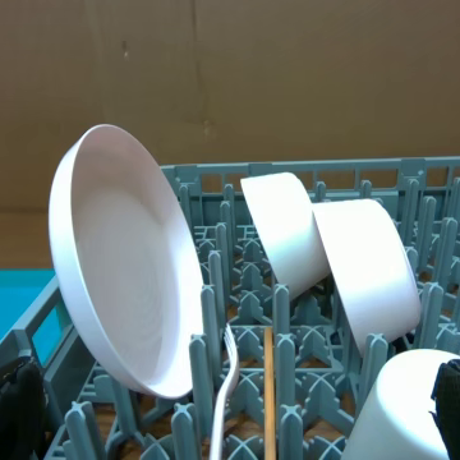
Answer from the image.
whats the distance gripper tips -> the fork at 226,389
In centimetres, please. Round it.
19
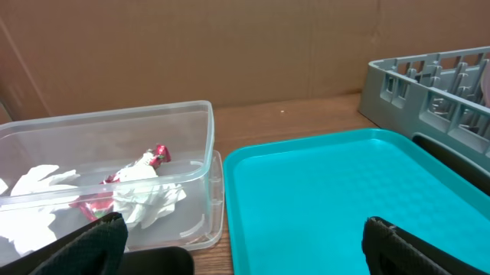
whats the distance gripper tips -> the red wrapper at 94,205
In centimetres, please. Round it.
22
